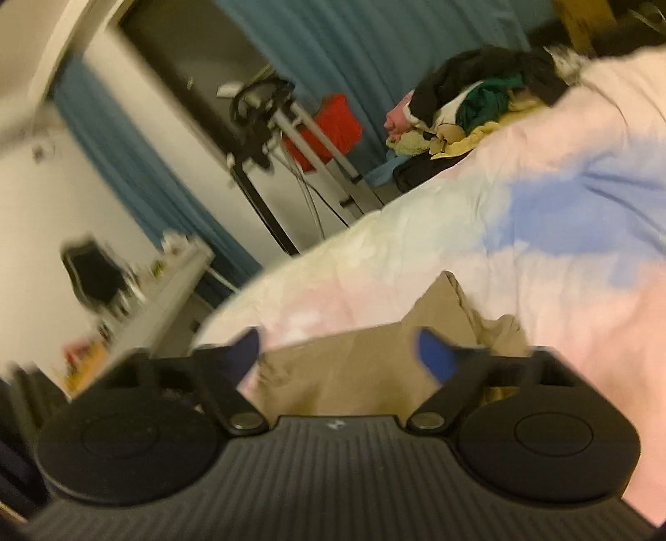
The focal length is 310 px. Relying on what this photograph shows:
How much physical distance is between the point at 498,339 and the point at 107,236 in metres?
2.030

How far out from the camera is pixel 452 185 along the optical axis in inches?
17.63

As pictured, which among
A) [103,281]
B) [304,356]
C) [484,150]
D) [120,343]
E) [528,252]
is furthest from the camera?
[103,281]

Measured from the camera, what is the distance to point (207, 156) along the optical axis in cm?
161.5

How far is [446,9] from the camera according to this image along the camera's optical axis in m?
1.000

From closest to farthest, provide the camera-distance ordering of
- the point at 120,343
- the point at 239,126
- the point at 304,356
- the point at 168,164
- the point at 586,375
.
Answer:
the point at 586,375 → the point at 304,356 → the point at 239,126 → the point at 120,343 → the point at 168,164

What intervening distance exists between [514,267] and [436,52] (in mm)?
1315

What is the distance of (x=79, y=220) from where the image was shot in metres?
1.361

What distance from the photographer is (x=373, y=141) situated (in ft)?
4.493

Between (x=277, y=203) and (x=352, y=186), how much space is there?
668mm

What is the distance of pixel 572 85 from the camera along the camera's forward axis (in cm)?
67.7

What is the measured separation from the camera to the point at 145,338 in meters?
1.137

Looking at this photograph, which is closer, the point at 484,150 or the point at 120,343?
the point at 484,150

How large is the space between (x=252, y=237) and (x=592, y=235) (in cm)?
183.0

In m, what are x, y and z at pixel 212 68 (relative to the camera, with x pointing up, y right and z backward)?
(1.112, -0.730, -1.450)

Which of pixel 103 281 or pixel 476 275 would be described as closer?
pixel 476 275

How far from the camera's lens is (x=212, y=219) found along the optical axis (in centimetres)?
178.9

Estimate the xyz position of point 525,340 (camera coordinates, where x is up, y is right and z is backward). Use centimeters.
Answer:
(-6.5, 14.9, -20.8)

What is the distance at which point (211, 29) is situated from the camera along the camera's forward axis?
1304mm

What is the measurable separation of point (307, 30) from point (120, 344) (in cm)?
159.1

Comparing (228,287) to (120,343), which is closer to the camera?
(120,343)

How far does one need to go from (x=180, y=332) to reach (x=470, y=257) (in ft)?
5.990

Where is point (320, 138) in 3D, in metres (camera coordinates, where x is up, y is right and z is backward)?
(0.454, -0.067, -1.109)
